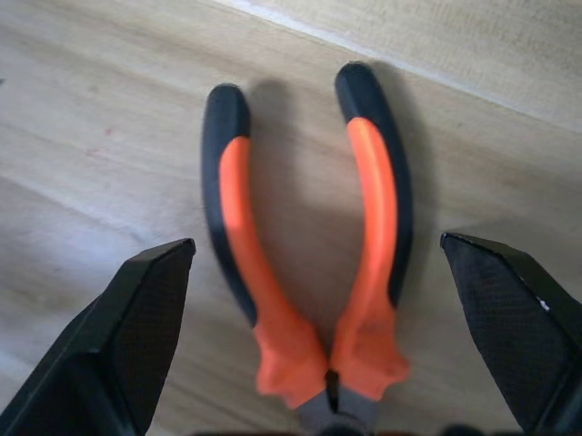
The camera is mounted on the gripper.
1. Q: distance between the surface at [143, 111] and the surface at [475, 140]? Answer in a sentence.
Taking depth into account, the surface at [143, 111] and the surface at [475, 140] are 106 millimetres apart.
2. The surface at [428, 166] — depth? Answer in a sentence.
The range from the camera to the surface at [428, 166] is 110 millimetres.
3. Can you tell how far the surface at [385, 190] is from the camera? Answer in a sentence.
From the viewpoint of this photo, the surface at [385, 190] is 99 millimetres away.
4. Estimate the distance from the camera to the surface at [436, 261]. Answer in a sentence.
The z-distance from the camera to the surface at [436, 261] is 110 millimetres.
